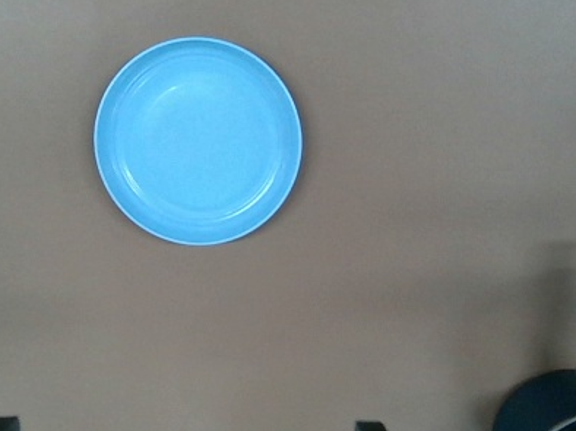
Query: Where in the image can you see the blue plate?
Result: (196,138)
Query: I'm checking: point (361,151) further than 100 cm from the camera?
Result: no
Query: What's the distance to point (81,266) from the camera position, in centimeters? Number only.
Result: 58.2
